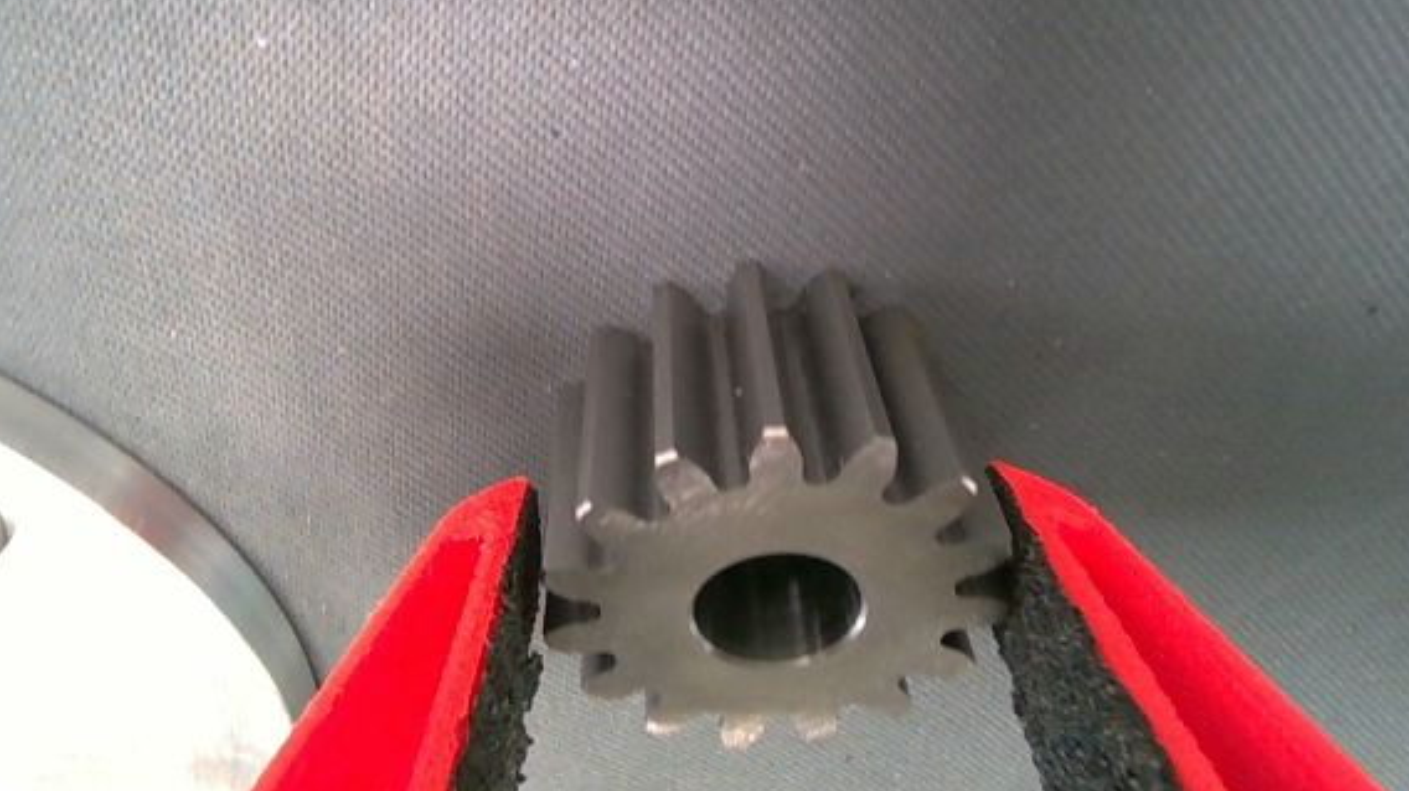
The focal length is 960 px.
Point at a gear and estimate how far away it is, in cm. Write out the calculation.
Pixel: (775, 544)
Edges: (549, 504), (988, 504)
Size in pixels = 988 - 549 = 439 px
True size ≈ 3.8 cm
Depth = focal length · true size / size in pixels = 960 · 3.8 / 439 = 8.3 cm
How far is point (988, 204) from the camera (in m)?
0.093
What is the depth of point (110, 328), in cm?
9.7
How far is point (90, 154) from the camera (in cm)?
8.7
